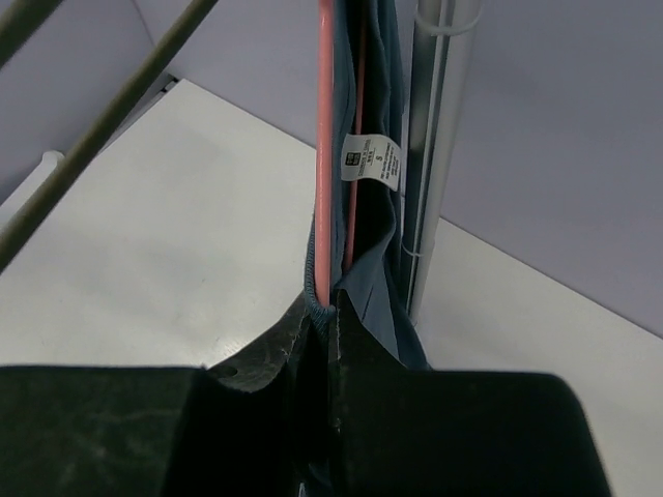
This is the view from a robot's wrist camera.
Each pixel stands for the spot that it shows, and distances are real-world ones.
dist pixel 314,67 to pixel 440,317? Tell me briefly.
Roughly 35.4 centimeters.
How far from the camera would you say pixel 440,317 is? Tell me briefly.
52.1 centimeters.
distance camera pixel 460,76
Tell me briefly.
It's 16.5 centimeters away.
